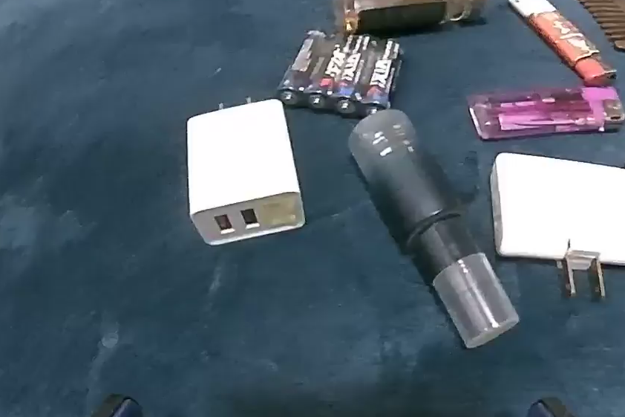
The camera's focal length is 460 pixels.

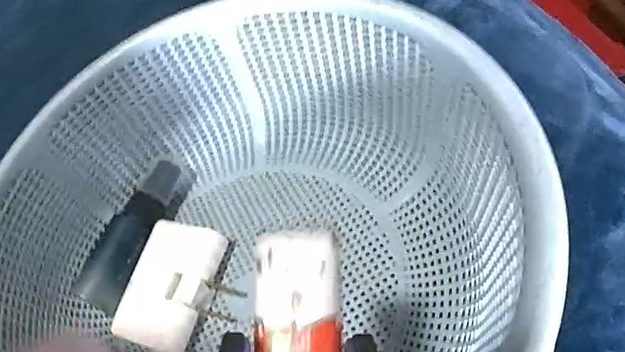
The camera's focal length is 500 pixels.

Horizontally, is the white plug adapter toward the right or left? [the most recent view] left
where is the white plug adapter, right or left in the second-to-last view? right
